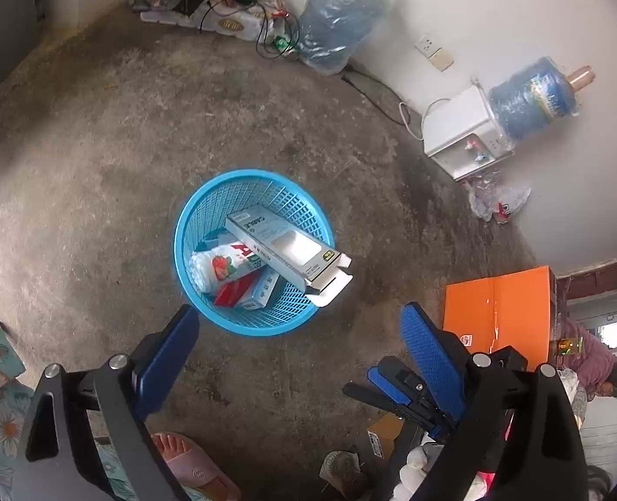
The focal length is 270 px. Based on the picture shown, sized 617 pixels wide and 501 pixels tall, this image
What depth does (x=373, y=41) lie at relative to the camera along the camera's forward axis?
2.772 ft

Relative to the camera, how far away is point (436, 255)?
0.94 metres

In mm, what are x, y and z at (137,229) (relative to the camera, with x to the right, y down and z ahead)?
(-363, -41, 481)

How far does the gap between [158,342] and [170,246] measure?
19.32 inches

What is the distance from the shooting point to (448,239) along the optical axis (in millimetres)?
1003

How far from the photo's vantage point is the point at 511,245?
1.44m

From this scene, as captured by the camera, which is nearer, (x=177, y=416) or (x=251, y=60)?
(x=177, y=416)

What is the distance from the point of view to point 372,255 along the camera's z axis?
771 millimetres

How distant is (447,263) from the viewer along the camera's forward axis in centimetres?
96.8

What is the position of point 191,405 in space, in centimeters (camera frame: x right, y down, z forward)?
(-24.6, 33.6, 46.2)

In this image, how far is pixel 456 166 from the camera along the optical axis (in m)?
1.08

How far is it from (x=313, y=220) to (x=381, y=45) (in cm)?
96.0

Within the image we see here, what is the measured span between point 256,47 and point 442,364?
1010 mm

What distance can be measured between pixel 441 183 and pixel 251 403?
3.649ft

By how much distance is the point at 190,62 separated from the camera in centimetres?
59.8

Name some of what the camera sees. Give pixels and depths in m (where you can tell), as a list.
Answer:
- large clear water jug (339, 24)
- white water dispenser (465, 133)
- round blue plastic mesh basket (252, 319)
- strawberry label (223, 265)
- cut-out window (286, 250)
- orange cardboard box (499, 311): 0.678 m

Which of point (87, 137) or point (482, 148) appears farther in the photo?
point (482, 148)

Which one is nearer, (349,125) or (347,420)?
(347,420)
